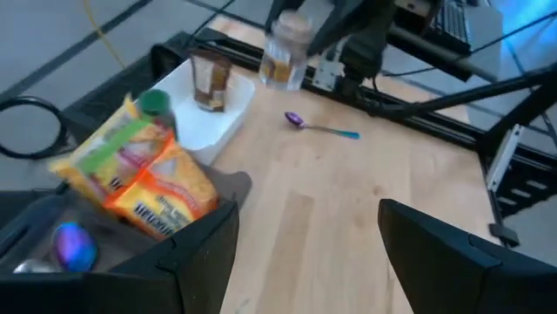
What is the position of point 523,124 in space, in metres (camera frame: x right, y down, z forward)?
(0.521, -0.076, 0.599)

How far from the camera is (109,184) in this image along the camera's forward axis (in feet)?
1.03

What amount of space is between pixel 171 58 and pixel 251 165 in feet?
1.00

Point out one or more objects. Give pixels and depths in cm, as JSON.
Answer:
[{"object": "white bin", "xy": [216, 122], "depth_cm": 54.8}]

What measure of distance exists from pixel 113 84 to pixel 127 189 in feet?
2.45

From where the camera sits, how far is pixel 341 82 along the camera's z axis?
65.6cm

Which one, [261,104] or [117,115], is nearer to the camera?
[117,115]

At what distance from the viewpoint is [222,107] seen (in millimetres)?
553

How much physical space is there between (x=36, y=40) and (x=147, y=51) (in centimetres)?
64.2

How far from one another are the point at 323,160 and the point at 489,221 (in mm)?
358

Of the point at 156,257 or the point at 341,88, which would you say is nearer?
the point at 156,257

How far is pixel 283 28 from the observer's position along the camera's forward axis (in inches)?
8.81

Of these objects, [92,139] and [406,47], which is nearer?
[92,139]

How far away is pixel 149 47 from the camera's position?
1.96m

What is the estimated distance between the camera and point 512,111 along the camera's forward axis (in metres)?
0.60

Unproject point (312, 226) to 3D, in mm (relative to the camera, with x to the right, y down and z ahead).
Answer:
(53, 110, 468)

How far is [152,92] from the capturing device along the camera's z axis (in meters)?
0.41

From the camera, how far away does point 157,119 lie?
1.253 ft
